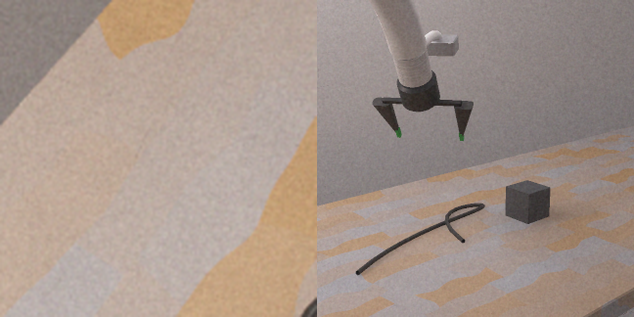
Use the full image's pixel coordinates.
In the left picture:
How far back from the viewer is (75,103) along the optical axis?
30.8cm

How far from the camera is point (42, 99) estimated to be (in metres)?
0.311

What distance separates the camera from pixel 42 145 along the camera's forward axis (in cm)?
30.2

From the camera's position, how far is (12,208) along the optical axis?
0.292m
